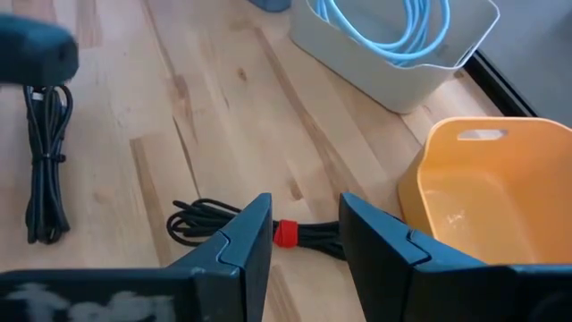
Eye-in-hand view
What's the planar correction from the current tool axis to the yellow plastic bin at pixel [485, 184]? 194 mm right, 71 mm down
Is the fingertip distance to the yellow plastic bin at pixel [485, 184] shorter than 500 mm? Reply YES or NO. YES
